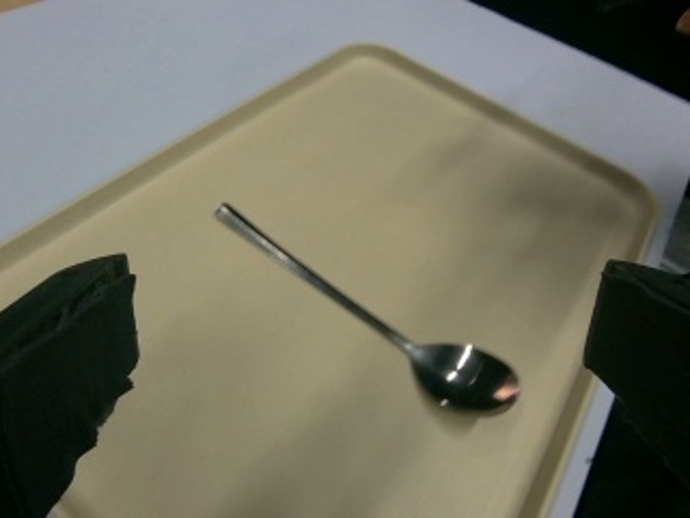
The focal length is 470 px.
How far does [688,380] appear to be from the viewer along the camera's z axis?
0.226 feet

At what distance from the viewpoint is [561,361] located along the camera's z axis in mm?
254

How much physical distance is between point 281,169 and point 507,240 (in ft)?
0.50

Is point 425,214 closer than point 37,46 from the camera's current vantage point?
Yes

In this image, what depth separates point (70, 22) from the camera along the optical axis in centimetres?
36.4

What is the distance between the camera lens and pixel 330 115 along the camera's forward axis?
347 mm

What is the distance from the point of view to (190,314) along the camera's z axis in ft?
0.74

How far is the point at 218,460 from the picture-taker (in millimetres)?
189

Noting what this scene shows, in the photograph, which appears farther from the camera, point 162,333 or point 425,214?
point 425,214

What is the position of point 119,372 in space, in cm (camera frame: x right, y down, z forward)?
(-3.9, 2.0, 7.9)

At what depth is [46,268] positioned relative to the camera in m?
0.23

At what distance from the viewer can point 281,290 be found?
0.25 m

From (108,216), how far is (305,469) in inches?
6.69

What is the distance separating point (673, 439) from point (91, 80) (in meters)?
0.38

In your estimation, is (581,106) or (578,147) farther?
(581,106)

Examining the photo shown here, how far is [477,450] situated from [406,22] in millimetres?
406

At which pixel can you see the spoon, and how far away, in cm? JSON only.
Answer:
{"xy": [346, 307], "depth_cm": 24.7}

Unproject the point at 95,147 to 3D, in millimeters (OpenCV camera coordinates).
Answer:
(-157, -70, 285)

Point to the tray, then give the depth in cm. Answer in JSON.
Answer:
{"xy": [505, 141], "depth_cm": 36.9}
